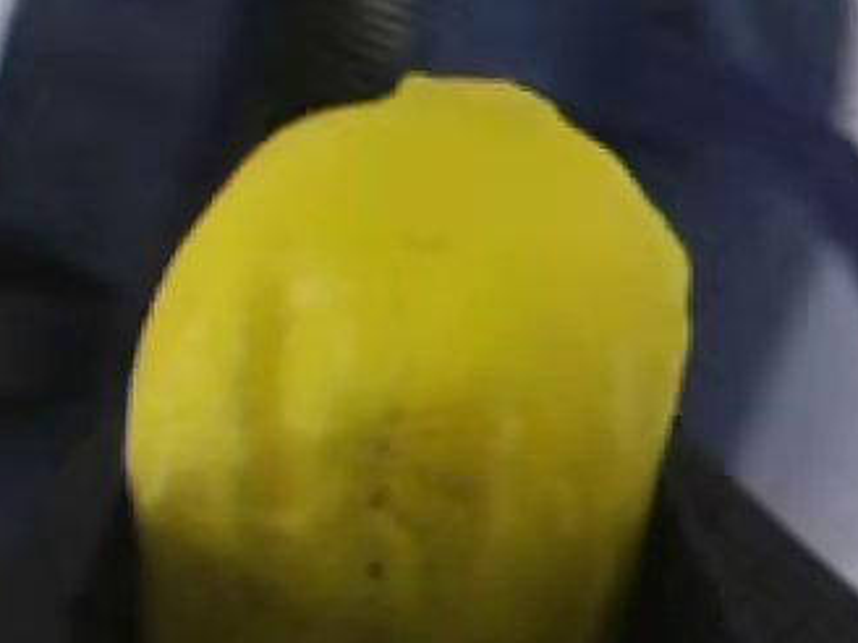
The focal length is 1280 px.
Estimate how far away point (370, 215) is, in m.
0.098
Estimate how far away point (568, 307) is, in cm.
9.6
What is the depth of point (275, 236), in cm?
9.9
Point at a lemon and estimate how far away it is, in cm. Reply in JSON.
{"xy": [409, 364], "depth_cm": 9.0}
